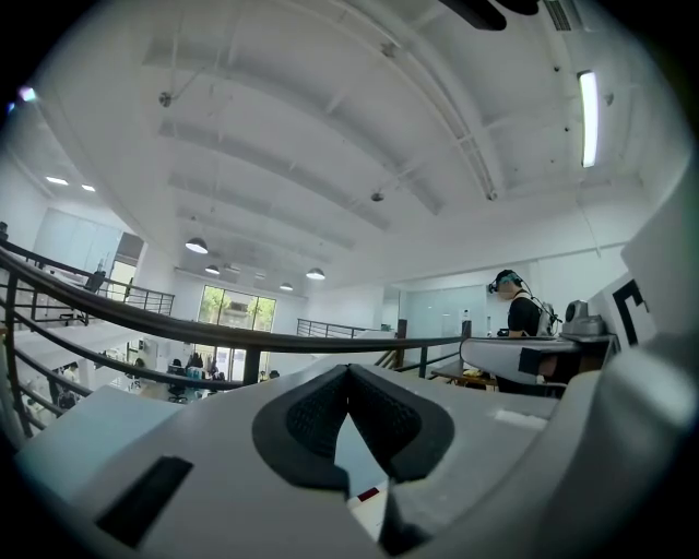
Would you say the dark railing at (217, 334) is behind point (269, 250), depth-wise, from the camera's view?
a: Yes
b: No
b

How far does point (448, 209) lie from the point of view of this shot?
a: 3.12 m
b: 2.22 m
a

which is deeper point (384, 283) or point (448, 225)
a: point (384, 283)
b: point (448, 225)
a

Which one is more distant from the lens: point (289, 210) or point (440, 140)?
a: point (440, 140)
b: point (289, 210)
b

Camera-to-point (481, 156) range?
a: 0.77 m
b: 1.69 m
b

